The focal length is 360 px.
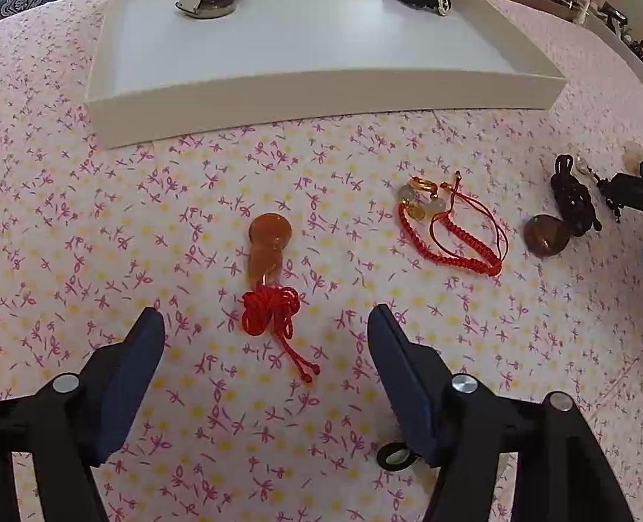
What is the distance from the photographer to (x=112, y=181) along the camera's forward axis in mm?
150

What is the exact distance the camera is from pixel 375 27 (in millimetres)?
242

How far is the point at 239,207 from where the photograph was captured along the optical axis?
0.510ft

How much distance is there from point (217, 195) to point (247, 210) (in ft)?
0.05

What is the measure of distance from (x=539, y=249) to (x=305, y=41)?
0.651 feet

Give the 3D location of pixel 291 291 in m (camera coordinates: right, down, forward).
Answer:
(-0.011, 0.011, 0.132)

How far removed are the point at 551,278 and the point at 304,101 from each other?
6.40 inches

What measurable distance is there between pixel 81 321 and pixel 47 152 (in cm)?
10.3

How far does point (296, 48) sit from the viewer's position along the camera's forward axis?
8.34 inches

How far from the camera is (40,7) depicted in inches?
8.58

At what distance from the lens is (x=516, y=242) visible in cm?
17.4

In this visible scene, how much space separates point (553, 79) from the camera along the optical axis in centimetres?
20.5

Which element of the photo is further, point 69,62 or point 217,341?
point 69,62

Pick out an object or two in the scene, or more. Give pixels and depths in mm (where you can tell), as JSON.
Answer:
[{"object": "red knotted tassel", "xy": [272, 314], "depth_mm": 131}, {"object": "amber gourd pendant", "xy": [266, 249], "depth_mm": 144}, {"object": "brown stone pendant", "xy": [547, 235], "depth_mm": 171}, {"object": "red cord bracelet", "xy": [453, 226]}]

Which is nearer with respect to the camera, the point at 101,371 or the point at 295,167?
the point at 101,371

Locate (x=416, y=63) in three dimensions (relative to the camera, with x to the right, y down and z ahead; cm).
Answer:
(7.3, -13.8, 22.7)

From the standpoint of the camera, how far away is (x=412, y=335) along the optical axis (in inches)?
5.68

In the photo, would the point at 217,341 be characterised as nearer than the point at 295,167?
Yes
